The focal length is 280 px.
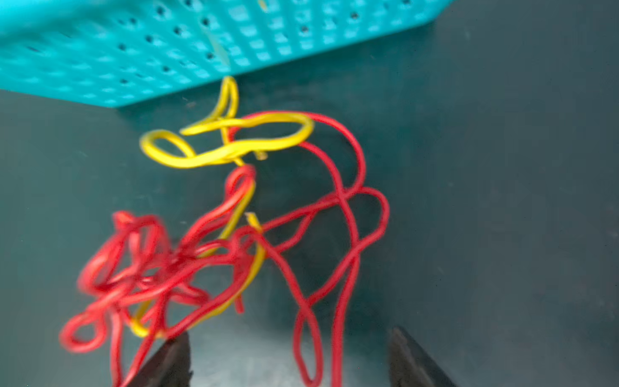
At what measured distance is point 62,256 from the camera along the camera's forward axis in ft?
0.48

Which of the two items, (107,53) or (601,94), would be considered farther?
(601,94)

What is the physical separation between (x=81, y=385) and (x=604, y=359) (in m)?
0.23

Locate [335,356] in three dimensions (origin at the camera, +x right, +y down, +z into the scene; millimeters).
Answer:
(11, 68, 132)

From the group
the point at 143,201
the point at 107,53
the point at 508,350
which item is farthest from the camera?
the point at 143,201

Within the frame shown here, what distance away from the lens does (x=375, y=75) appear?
147mm

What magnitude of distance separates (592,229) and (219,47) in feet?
0.56

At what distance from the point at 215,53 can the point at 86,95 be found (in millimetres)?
66

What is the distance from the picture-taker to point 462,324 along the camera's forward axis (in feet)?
0.43

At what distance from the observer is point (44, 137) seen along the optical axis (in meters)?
0.16

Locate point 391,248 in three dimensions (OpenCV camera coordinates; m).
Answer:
(0.037, 0.024, 0.136)

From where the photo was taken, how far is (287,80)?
0.494ft

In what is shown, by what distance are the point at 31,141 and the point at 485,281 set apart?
25.3 centimetres

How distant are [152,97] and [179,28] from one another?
7.0 cm

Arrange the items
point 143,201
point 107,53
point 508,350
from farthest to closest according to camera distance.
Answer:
1. point 143,201
2. point 508,350
3. point 107,53

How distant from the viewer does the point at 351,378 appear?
0.13 meters

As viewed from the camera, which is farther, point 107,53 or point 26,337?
point 26,337

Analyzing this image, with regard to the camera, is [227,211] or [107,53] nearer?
[107,53]

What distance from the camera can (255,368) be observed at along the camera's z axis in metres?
0.13

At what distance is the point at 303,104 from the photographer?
0.486ft

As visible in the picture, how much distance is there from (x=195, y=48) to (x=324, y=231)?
93 millimetres

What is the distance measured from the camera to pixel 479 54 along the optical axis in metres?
0.14

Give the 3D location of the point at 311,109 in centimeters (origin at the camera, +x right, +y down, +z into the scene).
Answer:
(0.1, -4.1, 14.8)
